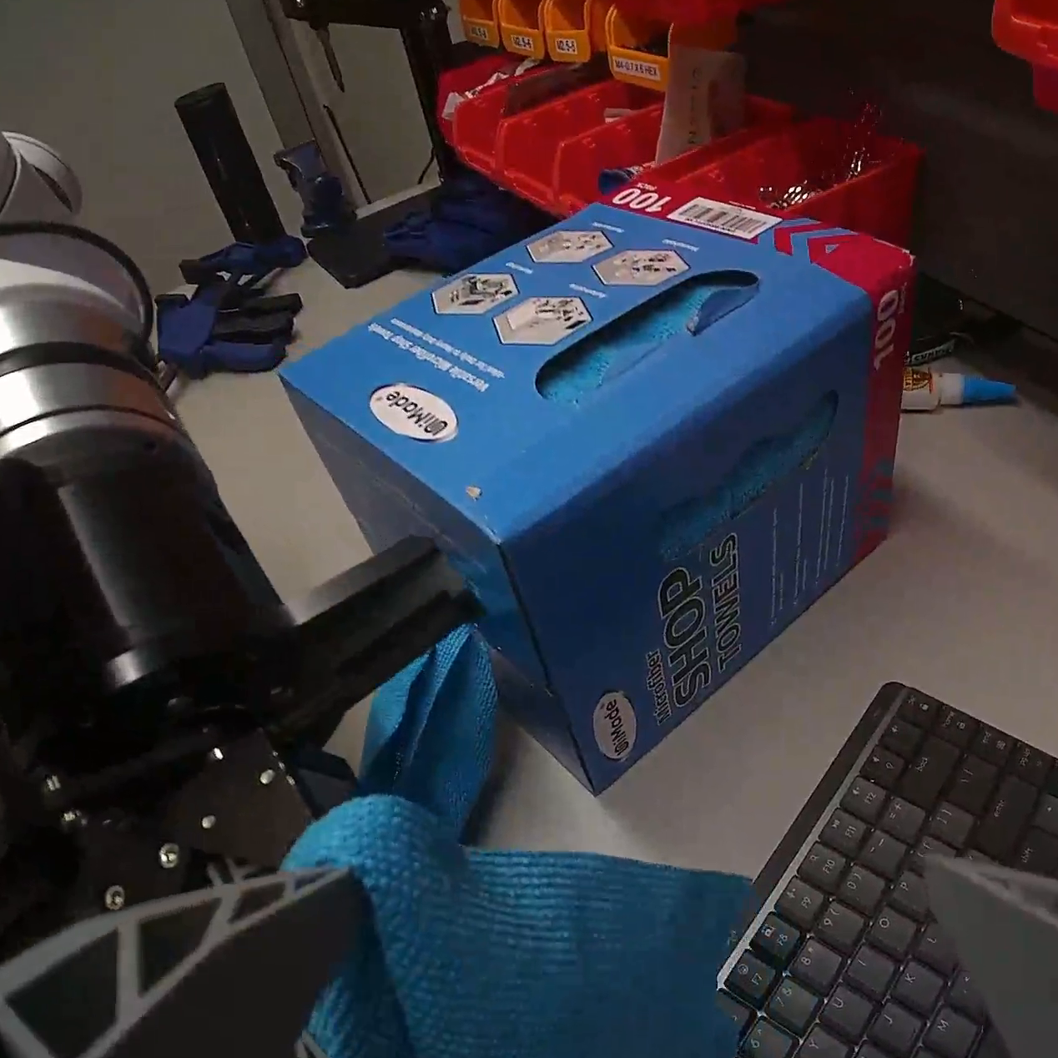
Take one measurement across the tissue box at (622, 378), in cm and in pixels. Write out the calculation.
True size ≈ 24.2 cm
Opposite edges: (512, 247), (810, 602)
Apparent size = √((810 - 512)² + (602 - 247)²) = 463 px
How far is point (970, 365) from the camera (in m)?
0.590
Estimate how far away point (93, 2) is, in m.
1.580
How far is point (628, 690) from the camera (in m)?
0.372
